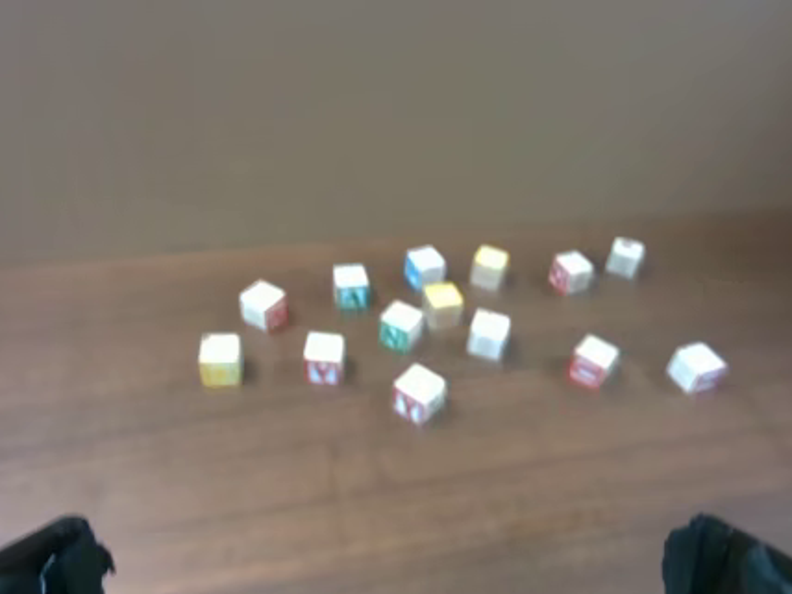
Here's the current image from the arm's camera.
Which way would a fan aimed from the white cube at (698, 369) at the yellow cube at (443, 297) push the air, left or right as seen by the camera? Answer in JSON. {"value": "left"}
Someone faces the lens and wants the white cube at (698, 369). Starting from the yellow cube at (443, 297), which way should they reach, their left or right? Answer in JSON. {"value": "left"}
